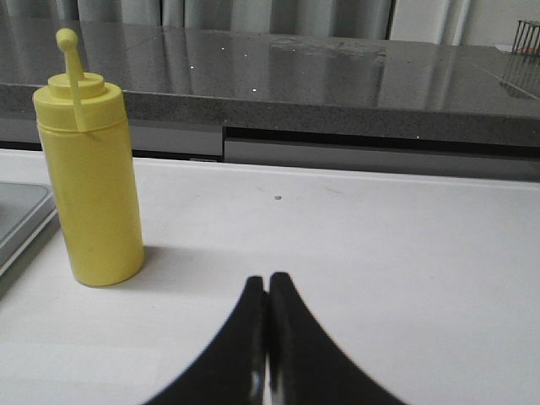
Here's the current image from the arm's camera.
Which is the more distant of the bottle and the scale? scale
